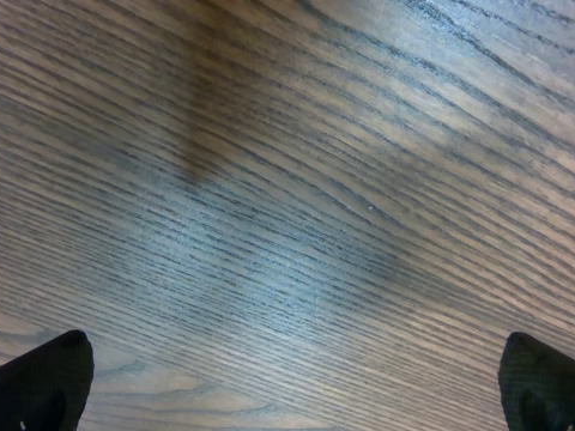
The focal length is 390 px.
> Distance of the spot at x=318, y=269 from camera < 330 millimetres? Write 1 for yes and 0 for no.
1
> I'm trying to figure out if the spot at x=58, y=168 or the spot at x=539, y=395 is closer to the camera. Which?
the spot at x=539, y=395
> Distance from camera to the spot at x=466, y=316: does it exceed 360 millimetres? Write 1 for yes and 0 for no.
0
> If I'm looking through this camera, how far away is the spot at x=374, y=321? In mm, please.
149 millimetres
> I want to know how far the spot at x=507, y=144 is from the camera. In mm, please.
115 millimetres
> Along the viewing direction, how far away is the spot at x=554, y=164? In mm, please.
117 millimetres
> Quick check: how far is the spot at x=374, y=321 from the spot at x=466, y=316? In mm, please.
34 millimetres
